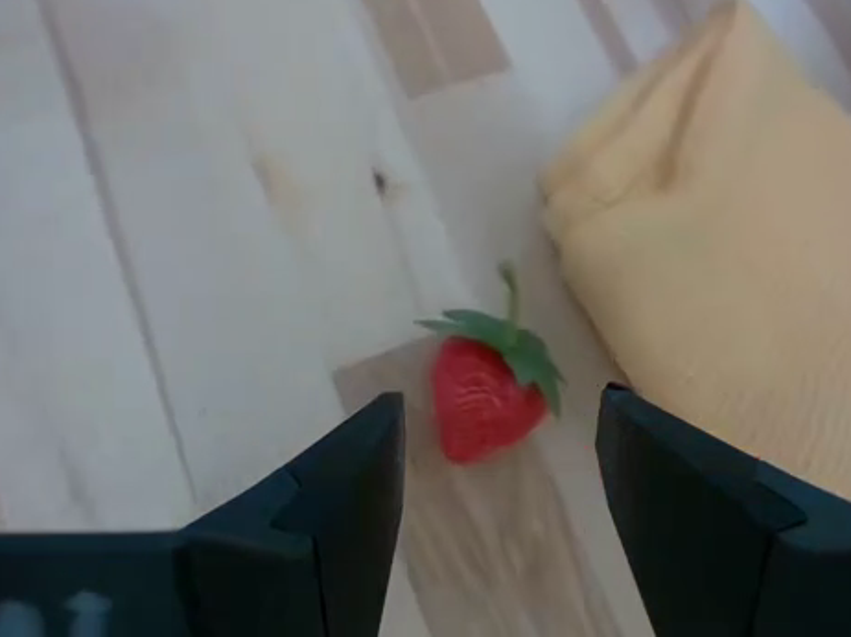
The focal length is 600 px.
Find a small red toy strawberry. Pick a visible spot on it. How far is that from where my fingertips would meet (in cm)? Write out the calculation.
Where the fingertips would meet: at (497, 416), depth ≈ 11.0 cm
Small red toy strawberry: at (496, 378), depth ≈ 14.1 cm
Ahead = object depth - fingertip depth = 14.1 - 11.0 = 3.1 cm
Right of the fingertips ≈ 0.3 cm
Down from the fingertips ≈ -0.4 cm
Straight-line distance = sqrt(ahead^2 + right^2 + down^2) = sqrt(3.1^2 + 0.3^2 + (-0.4)^2) = 3.1 cm
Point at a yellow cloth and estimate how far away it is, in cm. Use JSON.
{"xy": [802, 297], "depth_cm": 16.6}
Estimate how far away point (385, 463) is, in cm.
8.6
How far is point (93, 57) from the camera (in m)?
0.18
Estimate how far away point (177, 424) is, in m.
0.16
